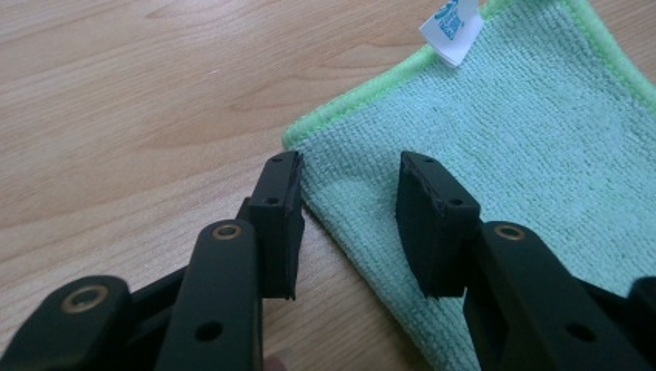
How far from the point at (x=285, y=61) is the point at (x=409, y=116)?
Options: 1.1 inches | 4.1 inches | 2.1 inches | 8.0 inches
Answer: 2.1 inches
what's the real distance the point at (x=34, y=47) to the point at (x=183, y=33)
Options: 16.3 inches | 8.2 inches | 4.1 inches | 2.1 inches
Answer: 2.1 inches
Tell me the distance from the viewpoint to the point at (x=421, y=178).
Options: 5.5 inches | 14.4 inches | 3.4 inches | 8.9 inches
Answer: 3.4 inches
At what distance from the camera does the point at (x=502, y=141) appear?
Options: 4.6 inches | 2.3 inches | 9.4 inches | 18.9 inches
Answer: 4.6 inches
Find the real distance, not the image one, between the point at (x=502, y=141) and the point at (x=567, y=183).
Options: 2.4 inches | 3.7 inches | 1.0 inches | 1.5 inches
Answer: 1.0 inches
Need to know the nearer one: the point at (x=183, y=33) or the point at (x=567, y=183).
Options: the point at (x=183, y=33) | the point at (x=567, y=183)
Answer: the point at (x=567, y=183)
